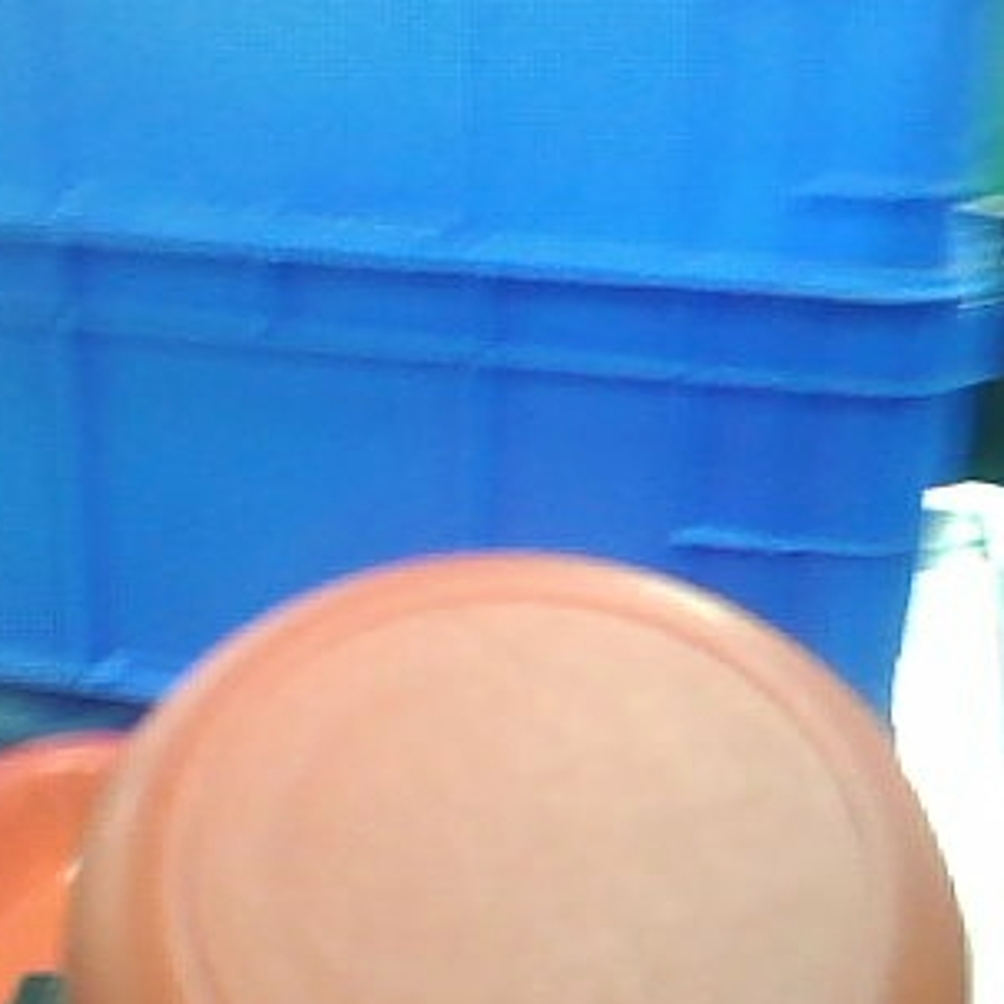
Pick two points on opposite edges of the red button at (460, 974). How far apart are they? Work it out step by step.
True span: about 4.1 cm
Edge pixels: (74, 974), (962, 974)
Span in the image = 962 - 74 = 888 px
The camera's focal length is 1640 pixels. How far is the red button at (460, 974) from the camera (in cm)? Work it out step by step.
Depth = focal length * true span / span in the image = 1640 * 4.1 / 888 = 7.6 cm
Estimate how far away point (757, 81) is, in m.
0.447
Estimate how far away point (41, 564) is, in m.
0.559
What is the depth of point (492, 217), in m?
0.478
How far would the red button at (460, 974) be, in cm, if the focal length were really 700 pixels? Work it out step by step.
Depth = focal length * true span / span in the image = 700 * 4.1 / 888 = 3.2 cm
